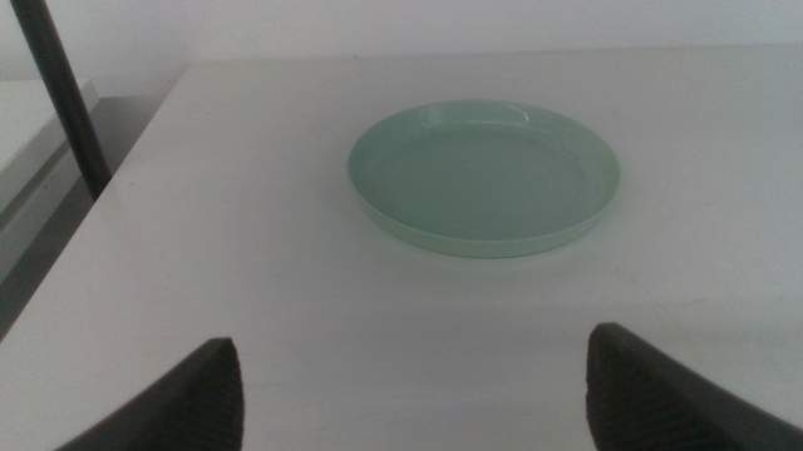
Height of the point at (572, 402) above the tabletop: 0 centimetres
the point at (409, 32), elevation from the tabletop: 3 centimetres
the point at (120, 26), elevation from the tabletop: 4 centimetres
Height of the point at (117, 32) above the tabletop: 4 centimetres
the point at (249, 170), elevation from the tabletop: 0 centimetres
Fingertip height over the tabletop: 13 centimetres
